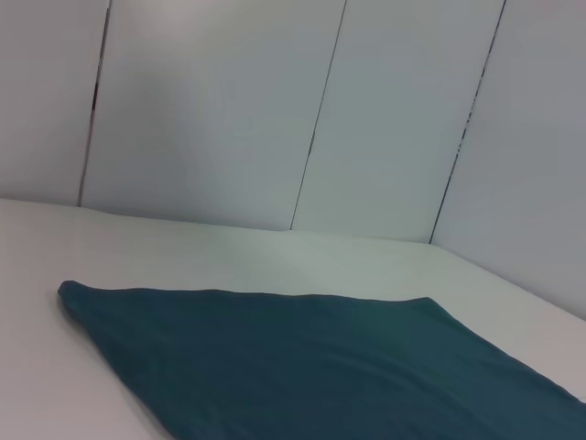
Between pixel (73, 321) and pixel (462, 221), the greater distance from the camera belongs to pixel (462, 221).
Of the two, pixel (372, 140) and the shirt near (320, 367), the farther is pixel (372, 140).
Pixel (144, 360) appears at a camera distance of 49.1 cm.
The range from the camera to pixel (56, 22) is 81.8 cm.
